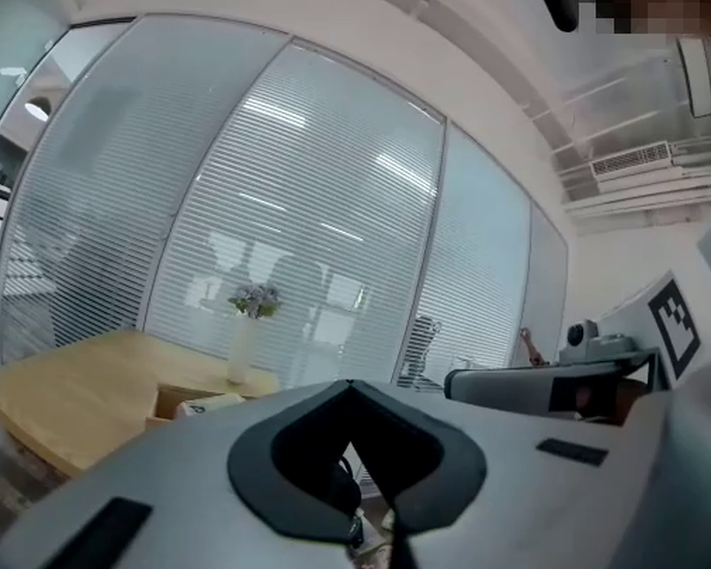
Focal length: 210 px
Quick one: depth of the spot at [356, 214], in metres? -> 0.880
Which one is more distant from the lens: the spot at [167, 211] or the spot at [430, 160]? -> spot at [430, 160]
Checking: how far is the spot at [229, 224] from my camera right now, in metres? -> 0.695
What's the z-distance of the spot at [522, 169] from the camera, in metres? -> 1.387
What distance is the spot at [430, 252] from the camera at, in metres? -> 1.019
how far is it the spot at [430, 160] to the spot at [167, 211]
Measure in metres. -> 1.257
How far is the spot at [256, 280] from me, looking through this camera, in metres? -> 0.738
